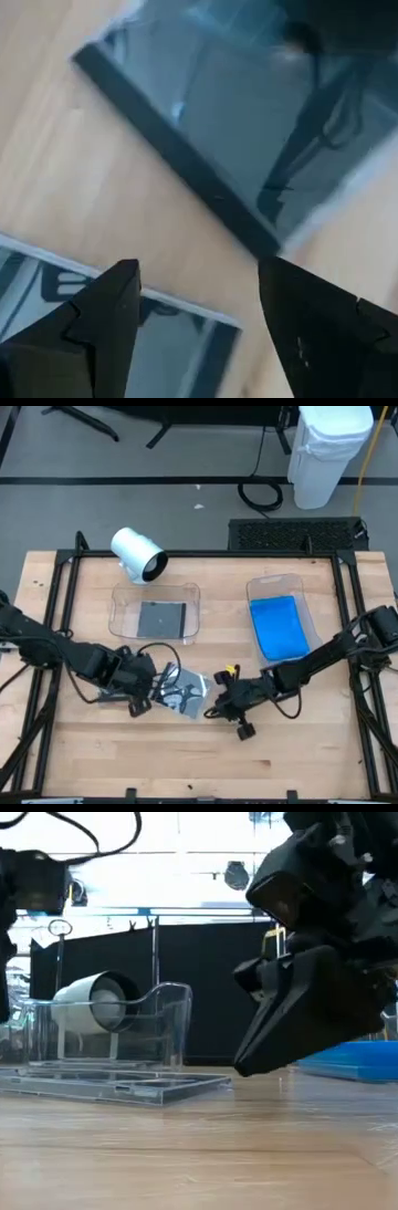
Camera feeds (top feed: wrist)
[request] Quick one: depth of the loose cases seen at (272, 122)? A rough figure will do.
[reply] 167 mm
[request] How much distance separates the camera from the point at (38, 28)? A rough figure will do.
[reply] 154 mm
[request] What's the camera depth reading for the point at (250, 70)? A rough figure will do.
[reply] 167 mm
[request] I need to know if the point at (225, 142) is closer than 90 mm to the camera. (yes/no)
[reply] no
[request] Estimate how far from the lens the point at (201, 16) is. A rough figure will do.
[reply] 164 mm
[request] What's the z-distance of the point at (204, 219) from the camera? A rough figure will do.
[reply] 161 mm
[request] Along the viewing direction, how far away is the point at (344, 68)? A rough figure will do.
[reply] 173 mm
